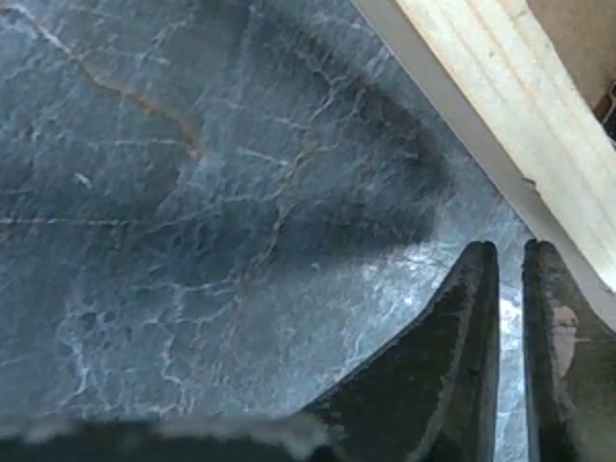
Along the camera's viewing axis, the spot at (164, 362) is 13.9 centimeters out.
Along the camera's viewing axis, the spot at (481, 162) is 13.0 centimeters out.
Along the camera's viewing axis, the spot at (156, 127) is 12.1 centimeters out.
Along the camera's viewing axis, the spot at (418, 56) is 11.3 centimeters out.
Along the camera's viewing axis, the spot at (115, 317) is 13.2 centimeters out.
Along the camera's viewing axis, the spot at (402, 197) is 14.5 centimeters out.
